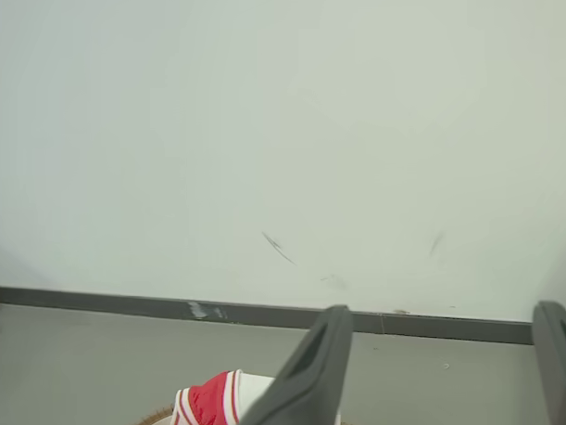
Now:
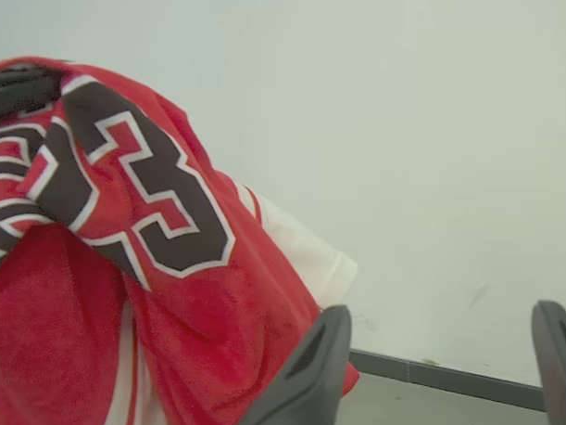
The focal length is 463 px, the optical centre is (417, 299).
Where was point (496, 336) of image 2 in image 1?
[457, 278]
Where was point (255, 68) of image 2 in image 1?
[209, 46]
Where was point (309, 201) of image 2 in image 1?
[273, 170]
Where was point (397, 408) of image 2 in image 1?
[376, 358]
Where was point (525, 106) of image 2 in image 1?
[458, 59]
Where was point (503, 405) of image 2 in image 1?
[471, 344]
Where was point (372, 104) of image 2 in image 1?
[322, 70]
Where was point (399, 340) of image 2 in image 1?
[370, 294]
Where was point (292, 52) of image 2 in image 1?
[242, 28]
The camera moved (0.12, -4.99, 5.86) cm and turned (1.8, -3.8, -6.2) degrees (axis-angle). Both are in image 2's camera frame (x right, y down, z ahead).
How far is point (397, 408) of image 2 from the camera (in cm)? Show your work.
Match in image 1: (376, 358)
Lens distortion: small
Without the rotation = (376, 358) rotated by (-1.8, 3.8, 6.2) degrees = (400, 369)
Shift in y = 369 - 408 = -39 px
Pixels from centre = 369 - 299 = 70 px
Depth = (focal length * move down - pixels from centre * move ahead) / shift = (463 * (-4.99) - 70 * 5.86) / (-39) = (-2310.37 - 410.2) / (-39) = -2720.57 / (-39) = 69.8 cm
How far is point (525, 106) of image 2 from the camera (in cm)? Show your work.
Match in image 1: (458, 59)
Lens distortion: small
Without the rotation = (458, 59) rotated by (-1.8, 3.8, 6.2) degrees = (513, 82)
Shift in y = 82 - 106 = -24 px
Pixels from centre = 82 - 299 = -217 px
Depth = (focal length * move down - pixels from centre * move ahead) / shift = (463 * (-4.99) - (-217) * 5.86) / (-24) = (-2310.37 - (-1271.62)) / (-24) = -1038.75 / (-24) = 43.3 cm
